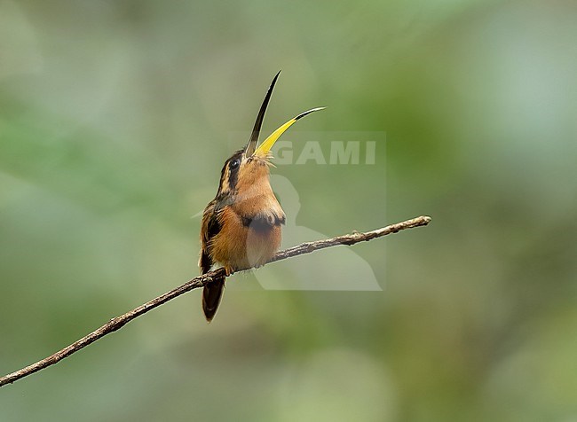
Is the width of the hummingbird at (242,210) above 4 cm? -> no
Estimate depth: the hummingbird at (242,210). -> 32.6 cm
